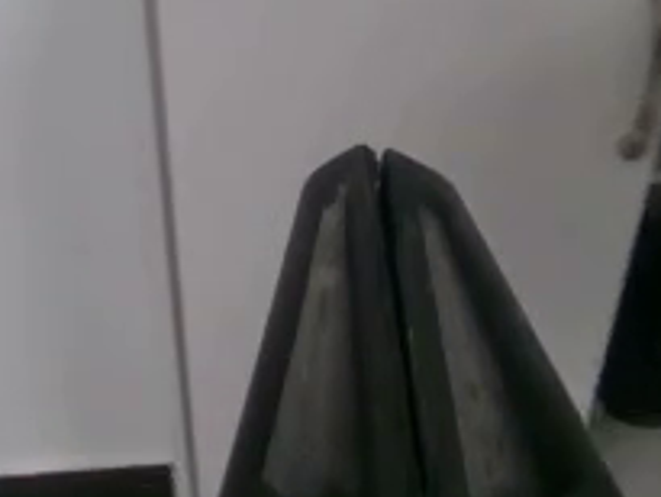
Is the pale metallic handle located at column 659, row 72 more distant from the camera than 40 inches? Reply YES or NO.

NO

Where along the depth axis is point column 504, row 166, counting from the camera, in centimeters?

48.6 centimeters

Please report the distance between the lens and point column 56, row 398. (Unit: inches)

34.6 inches

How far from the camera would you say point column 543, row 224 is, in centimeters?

51.2 centimeters

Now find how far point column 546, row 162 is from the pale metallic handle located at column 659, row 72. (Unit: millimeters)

64 millimeters

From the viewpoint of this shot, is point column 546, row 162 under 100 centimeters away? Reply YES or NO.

YES

